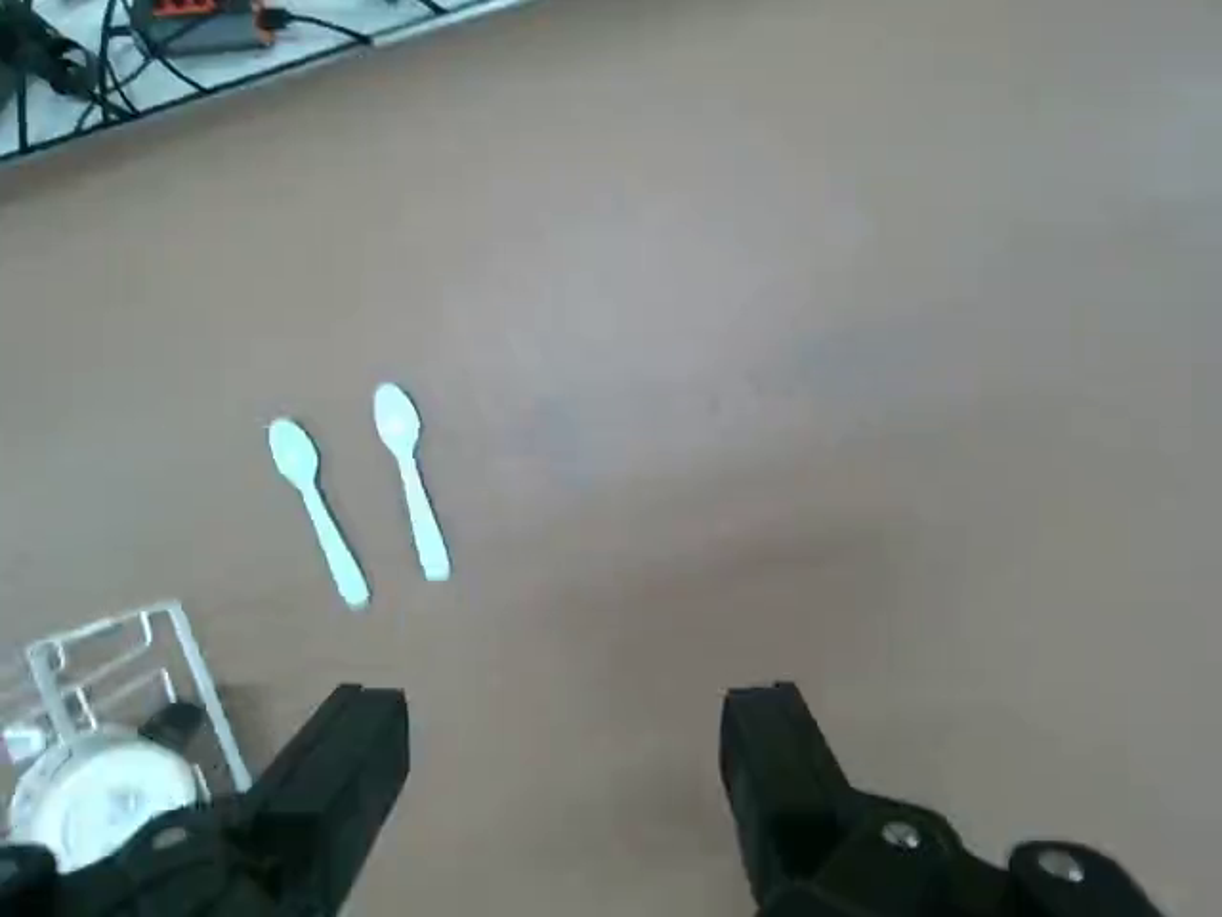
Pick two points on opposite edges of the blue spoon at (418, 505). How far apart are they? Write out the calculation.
True span ≈ 15.9 cm
Opposite edges: (388, 382), (437, 579)
Apparent span = sqrt((437 - 388)^2 + (579 - 382)^2) = 203 px
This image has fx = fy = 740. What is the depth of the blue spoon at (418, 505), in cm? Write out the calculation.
Distance from the camera = focal length * true span / apparent span = 740 * 15.9 / 203 = 58.0 cm
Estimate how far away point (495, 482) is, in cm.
57.7
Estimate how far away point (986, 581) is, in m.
0.57
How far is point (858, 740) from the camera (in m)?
0.58
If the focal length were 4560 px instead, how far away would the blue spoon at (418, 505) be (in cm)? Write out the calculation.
Distance from the camera = focal length * true span / apparent span = 4560 * 15.9 / 203 = 357.2 cm
